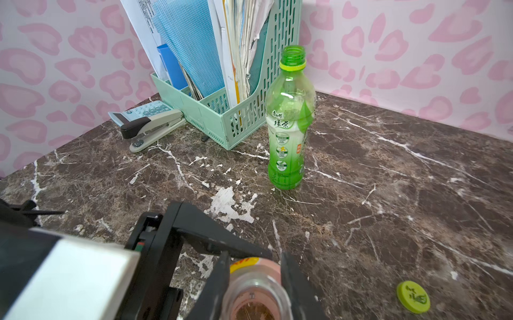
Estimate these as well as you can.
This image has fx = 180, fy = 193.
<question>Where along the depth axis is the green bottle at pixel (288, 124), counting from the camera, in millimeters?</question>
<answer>around 232 millimeters</answer>
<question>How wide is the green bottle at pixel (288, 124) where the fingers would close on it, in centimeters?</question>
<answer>around 6.4 centimeters</answer>
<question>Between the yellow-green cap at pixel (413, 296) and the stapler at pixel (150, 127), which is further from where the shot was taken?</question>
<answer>the stapler</answer>
